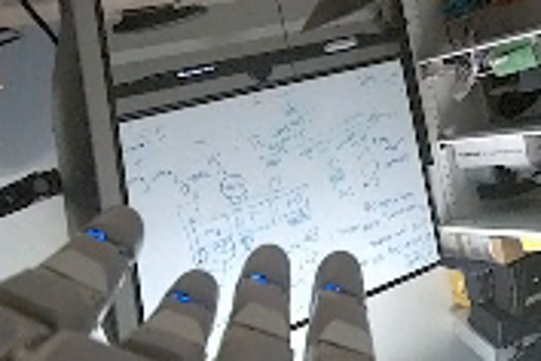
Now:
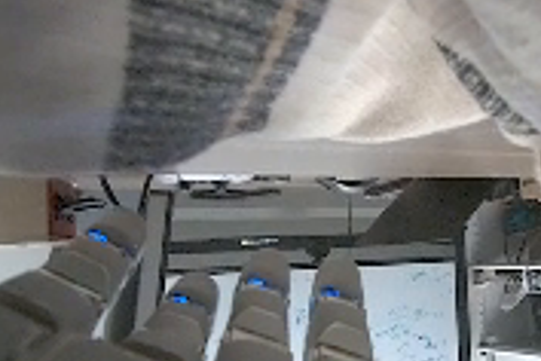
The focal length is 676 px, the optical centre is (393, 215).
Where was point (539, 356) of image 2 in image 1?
[498, 135]
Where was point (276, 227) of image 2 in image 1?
[211, 55]
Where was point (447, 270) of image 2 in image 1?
[394, 69]
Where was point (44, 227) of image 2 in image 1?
out of view
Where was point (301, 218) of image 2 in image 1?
[234, 43]
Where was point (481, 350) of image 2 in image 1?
[440, 143]
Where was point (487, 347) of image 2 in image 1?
[445, 139]
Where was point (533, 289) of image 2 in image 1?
[483, 70]
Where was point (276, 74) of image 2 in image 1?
out of view
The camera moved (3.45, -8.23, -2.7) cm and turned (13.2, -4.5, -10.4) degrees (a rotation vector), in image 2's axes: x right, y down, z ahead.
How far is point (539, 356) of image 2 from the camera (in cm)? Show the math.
Same point in image 1: (498, 135)
Lens distortion: small, but non-square pixels can throw off triangulation
Estimated depth ≈ 235.3 cm
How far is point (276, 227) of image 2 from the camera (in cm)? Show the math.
Same point in image 1: (211, 55)
Lens distortion: small, but non-square pixels can throw off triangulation
Estimated depth ≈ 222.9 cm
